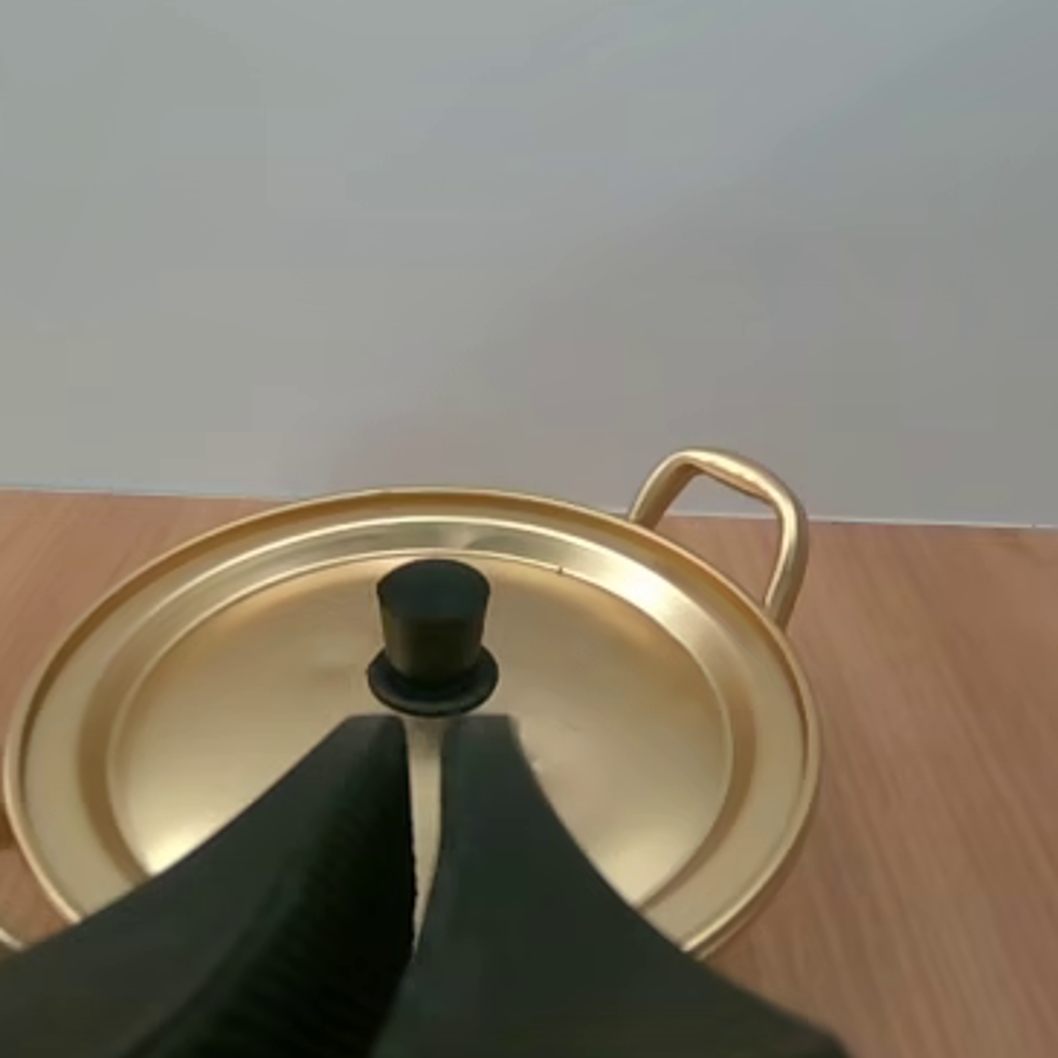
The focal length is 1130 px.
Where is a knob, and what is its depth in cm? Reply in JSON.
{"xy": [436, 630], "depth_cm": 22.5}
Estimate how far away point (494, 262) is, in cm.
39.5
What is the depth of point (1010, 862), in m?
0.300
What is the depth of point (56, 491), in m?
0.442
